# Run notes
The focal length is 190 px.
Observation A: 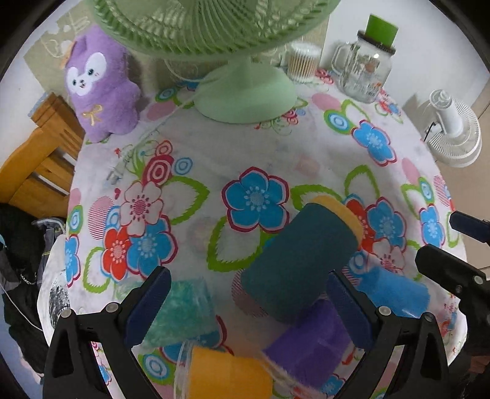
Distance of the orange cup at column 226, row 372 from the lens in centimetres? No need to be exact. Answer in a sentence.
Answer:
By my estimate, the orange cup at column 226, row 372 is 11 cm from the camera.
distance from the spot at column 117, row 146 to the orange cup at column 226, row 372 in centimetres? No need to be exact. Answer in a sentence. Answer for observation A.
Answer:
distance from the spot at column 117, row 146 to the orange cup at column 226, row 372 is roughly 35 cm
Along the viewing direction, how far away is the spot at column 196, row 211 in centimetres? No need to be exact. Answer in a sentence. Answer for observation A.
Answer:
The depth of the spot at column 196, row 211 is 21 cm.
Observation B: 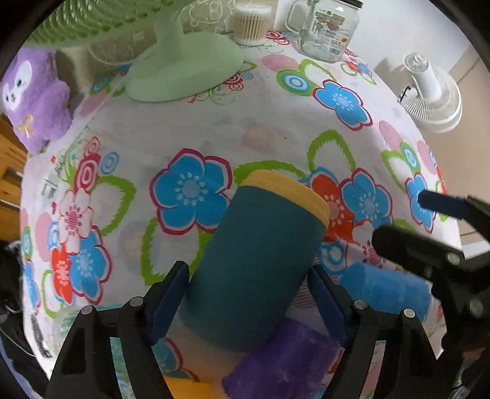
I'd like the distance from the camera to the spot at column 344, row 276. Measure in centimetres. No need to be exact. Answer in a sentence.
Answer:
The camera depth at the spot at column 344, row 276 is 14 cm.
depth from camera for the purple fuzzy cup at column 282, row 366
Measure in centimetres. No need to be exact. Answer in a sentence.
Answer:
From the viewpoint of this photo, the purple fuzzy cup at column 282, row 366 is 9 cm away.
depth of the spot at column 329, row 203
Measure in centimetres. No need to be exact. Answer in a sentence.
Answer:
Measured from the camera, the spot at column 329, row 203 is 16 cm away.
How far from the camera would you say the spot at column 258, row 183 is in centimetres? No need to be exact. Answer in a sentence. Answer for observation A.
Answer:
Along the camera's viewing axis, the spot at column 258, row 183 is 22 cm out.
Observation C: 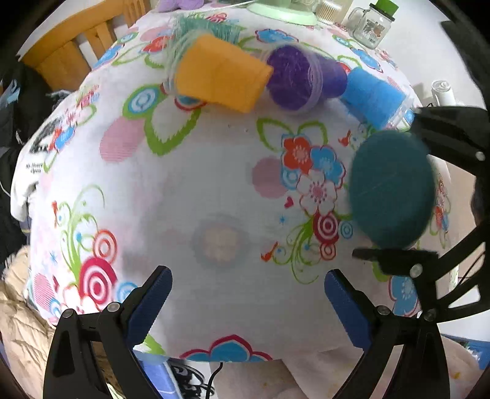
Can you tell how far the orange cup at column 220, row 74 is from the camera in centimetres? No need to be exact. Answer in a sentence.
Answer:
Seen from the camera, the orange cup at column 220, row 74 lies at a depth of 12 cm.
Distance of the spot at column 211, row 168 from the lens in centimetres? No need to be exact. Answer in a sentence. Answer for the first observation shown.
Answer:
The distance between the lens and the spot at column 211, row 168 is 23 cm.
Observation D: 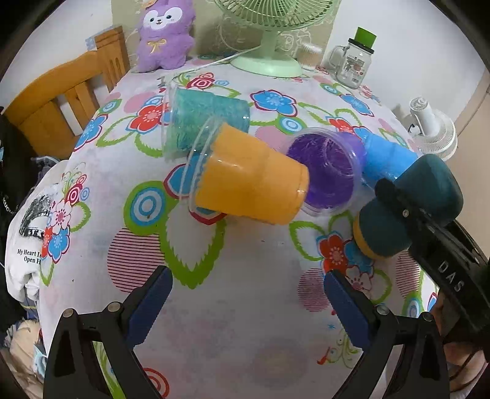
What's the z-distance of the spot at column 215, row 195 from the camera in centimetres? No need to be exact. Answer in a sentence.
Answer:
In camera coordinates, the spot at column 215, row 195 has a depth of 12 cm.
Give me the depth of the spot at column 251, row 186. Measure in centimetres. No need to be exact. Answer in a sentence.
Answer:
The estimated depth of the spot at column 251, row 186 from the camera is 12 cm.
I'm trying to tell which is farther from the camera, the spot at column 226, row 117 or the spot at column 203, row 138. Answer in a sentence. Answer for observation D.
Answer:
Ranking the spot at column 226, row 117 and the spot at column 203, row 138 by depth, the farther comes out as the spot at column 226, row 117.
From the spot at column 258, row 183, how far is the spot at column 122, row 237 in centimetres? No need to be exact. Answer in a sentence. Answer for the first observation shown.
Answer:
The spot at column 258, row 183 and the spot at column 122, row 237 are 19 cm apart.
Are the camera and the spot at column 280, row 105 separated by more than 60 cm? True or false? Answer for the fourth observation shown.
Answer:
False.
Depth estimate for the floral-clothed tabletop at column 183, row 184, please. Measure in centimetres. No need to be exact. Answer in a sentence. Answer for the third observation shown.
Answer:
The floral-clothed tabletop at column 183, row 184 is at a depth of 15 cm.
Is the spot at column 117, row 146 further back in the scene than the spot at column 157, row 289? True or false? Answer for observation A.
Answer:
True.
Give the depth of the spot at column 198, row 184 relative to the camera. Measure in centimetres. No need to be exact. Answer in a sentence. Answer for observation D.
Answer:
The camera sees the spot at column 198, row 184 at a depth of 11 cm.
